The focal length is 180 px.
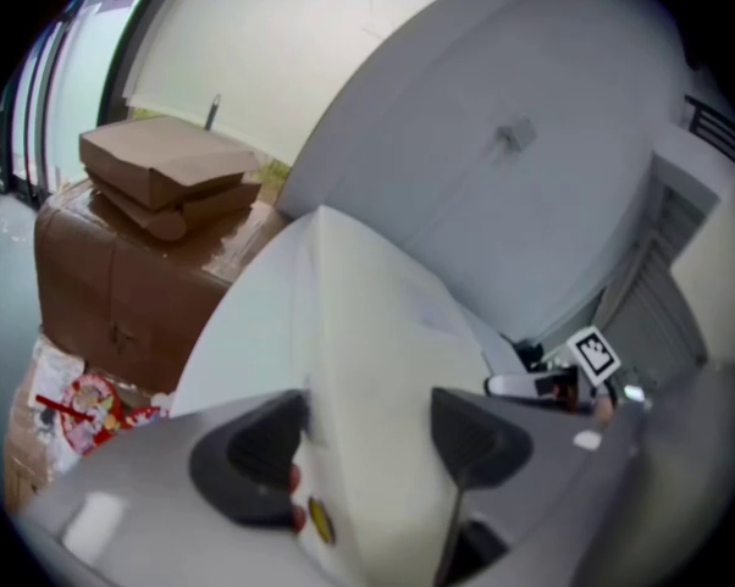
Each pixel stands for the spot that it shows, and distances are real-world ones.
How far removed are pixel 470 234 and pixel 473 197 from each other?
0.121m

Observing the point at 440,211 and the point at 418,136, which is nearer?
the point at 418,136

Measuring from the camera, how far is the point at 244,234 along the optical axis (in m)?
0.263

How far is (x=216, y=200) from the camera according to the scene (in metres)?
0.206

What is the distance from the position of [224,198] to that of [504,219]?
2.367 ft

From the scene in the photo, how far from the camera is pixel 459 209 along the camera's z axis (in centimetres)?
46.2

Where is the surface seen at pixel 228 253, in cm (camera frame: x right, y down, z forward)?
(-19.6, -5.9, 22.2)

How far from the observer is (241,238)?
0.832ft

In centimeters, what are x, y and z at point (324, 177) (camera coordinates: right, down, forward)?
(-9.2, -25.0, 35.4)

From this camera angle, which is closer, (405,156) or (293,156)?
(405,156)

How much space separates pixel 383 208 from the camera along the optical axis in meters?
0.440

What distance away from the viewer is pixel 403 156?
0.359 meters

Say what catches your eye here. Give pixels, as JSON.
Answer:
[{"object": "folder", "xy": [377, 355]}]

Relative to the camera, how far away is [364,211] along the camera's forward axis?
1.442 feet

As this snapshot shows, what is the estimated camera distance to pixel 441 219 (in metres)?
0.478

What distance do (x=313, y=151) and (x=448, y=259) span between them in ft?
1.604

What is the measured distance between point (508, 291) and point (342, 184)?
2.766 feet

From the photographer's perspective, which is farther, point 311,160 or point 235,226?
point 311,160
